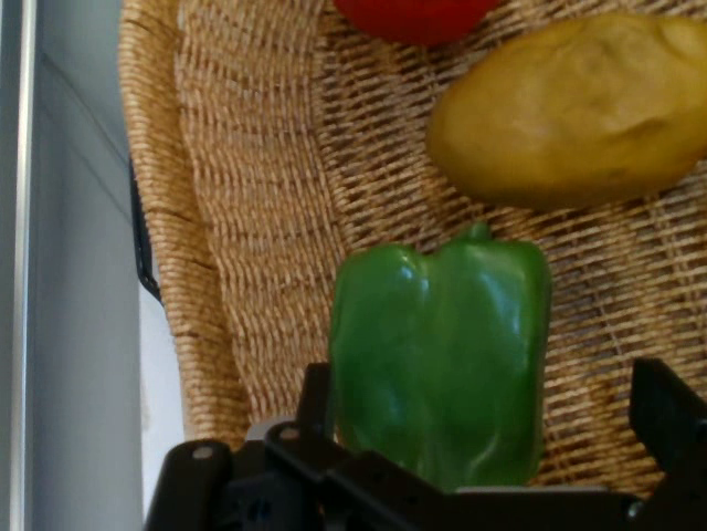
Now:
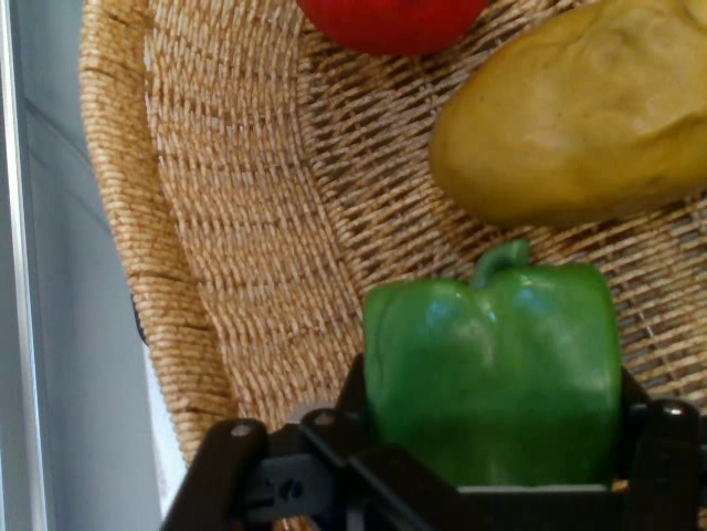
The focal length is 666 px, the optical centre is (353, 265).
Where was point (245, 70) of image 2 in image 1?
[266, 41]
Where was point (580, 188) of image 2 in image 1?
[554, 173]
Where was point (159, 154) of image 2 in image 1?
[182, 107]
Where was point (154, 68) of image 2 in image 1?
[185, 28]
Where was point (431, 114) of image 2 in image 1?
[431, 100]
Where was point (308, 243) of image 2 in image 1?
[307, 206]
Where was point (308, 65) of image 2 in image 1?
[325, 44]
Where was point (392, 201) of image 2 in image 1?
[388, 175]
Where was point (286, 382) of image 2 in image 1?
[275, 326]
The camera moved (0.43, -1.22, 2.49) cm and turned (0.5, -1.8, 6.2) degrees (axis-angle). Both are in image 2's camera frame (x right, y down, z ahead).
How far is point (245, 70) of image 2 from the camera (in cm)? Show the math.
In image 1: (266, 41)
Lens distortion: small
Corrected for the turn = (266, 41) rotated by (-0.5, 1.8, -6.2) degrees = (264, 58)
Parallax in x = 264 − 245 = 19 px
Pixels from centre = 264 − 353 = -89 px
Depth = (focal length × move right − pixels from centre × move ahead) ÷ parallax = (666 × 0.43 − (-89) × 2.49) ÷ 19 = (286.38 − (-221.61)) ÷ 19 = 507.99 ÷ 19 = 26.7 cm
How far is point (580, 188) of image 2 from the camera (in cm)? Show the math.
In image 1: (554, 173)
Lens distortion: small
Corrected for the turn = (554, 173) rotated by (-0.5, 1.8, -6.2) degrees = (566, 156)
Parallax in y = 156 − 188 = -32 px
Pixels from centre = 156 − 265 = -109 px
Depth = (focal length × move down − pixels from centre × move ahead) ÷ parallax = (666 × (-1.22) − (-109) × 2.49) ÷ (-32) = (-812.52 − (-271.41)) ÷ (-32) = -541.11 ÷ (-32) = 16.9 cm
